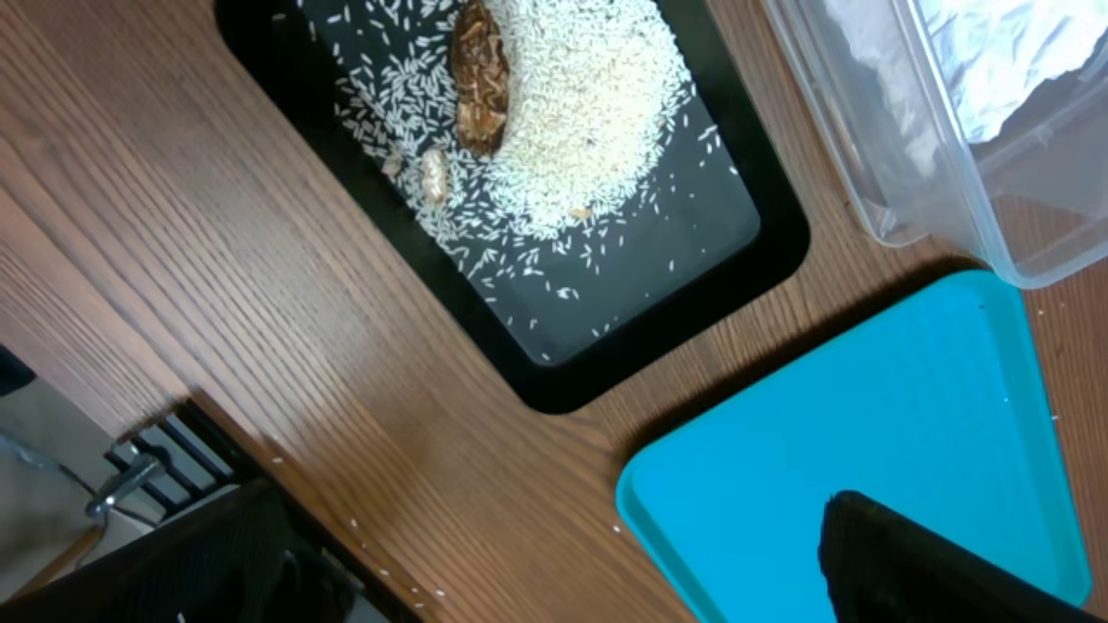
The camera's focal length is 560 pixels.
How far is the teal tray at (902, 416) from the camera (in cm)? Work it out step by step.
True span ≈ 32.6 cm
Edges: (637, 534), (1053, 430)
Apparent span = √((1053 − 637)² + (534 − 430)²) = 429 px
Distance from the camera = focal length × true span / apparent span = 560 × 32.6 / 429 = 42.6 cm
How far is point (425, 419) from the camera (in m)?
0.365
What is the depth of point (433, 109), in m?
0.288
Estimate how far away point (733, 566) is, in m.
0.451
